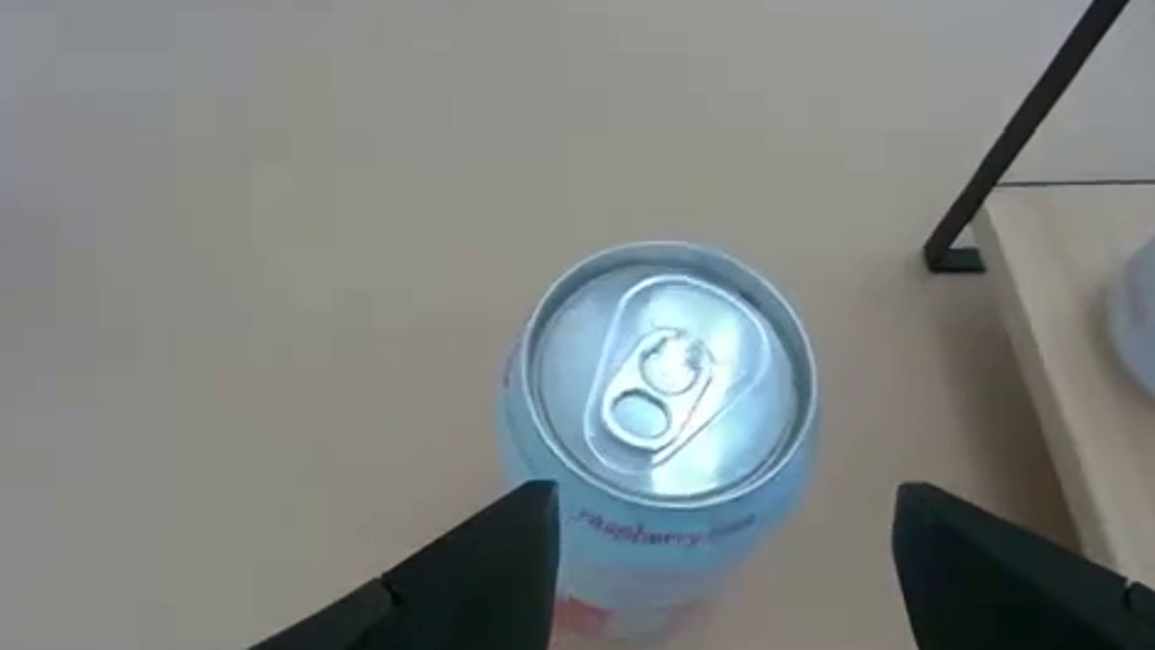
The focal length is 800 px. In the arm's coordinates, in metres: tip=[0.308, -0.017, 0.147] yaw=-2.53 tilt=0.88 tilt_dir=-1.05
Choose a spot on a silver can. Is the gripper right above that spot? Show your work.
Silver can: pixel (661, 429)
Spot straight below the gripper: (692, 598)
Error right in the image ≈ -0.008 m
Error up in the image ≈ 0.024 m
Image right, in the arm's axes = (cos(yaw), sin(yaw)) = (cos(-2.53), sin(-2.53)) = (-0.819, -0.574)
Image up, in the arm's axes = (-sin(yaw), cos(yaw)) = (0.574, -0.819)
Move = error right × image right + error up × image up = -0.008 × (-0.819, -0.574) + 0.024 × (0.574, -0.819) = (0.020, -0.015) m
New position = tip + move = (0.308, -0.017) + (0.020, -0.015) = (0.328, -0.032) m
Length of the move = √(0.020² + (-0.015)²) = 0.025 m
Lined up (within 0.02 m)? 0.025 ≥ 0.02, so no
